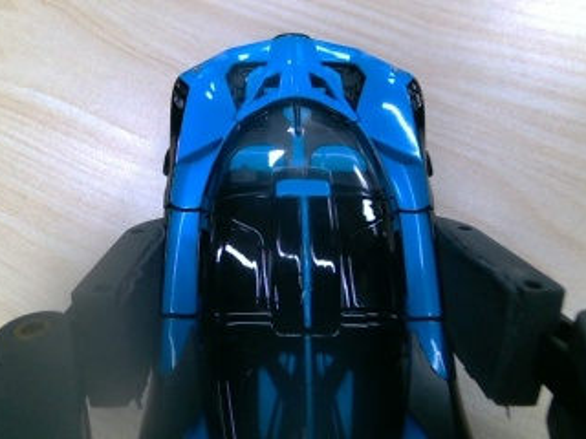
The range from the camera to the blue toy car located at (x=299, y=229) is 7.4 centimeters.
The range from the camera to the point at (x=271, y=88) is 8.6 centimeters.
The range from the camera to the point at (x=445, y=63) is 14.1 centimeters.
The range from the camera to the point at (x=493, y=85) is 13.8 centimeters.
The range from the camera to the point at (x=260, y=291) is 7.2 centimeters.
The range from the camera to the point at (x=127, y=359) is 6.5 centimeters.
